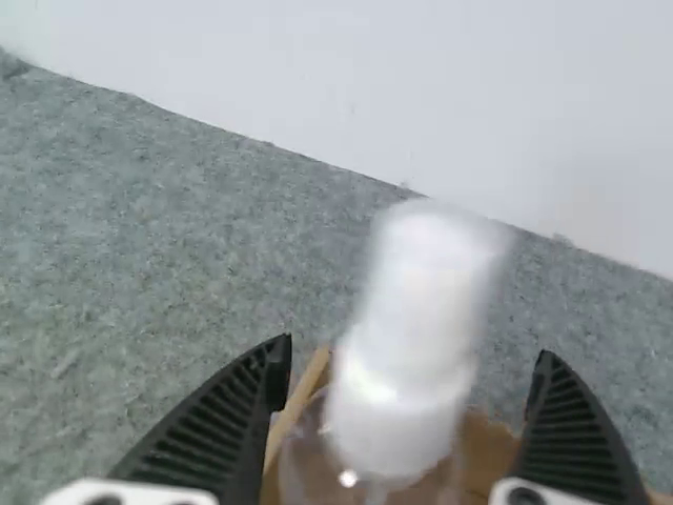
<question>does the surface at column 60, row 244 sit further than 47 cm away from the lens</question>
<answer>Nope</answer>
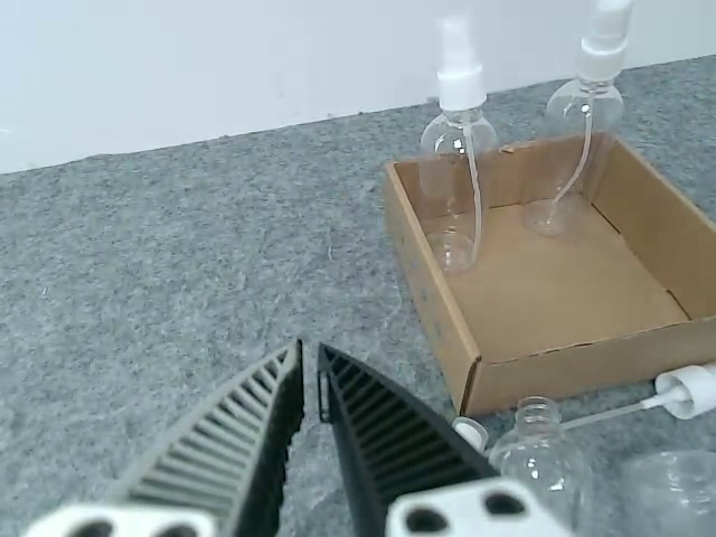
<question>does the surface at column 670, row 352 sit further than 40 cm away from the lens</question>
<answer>Nope</answer>
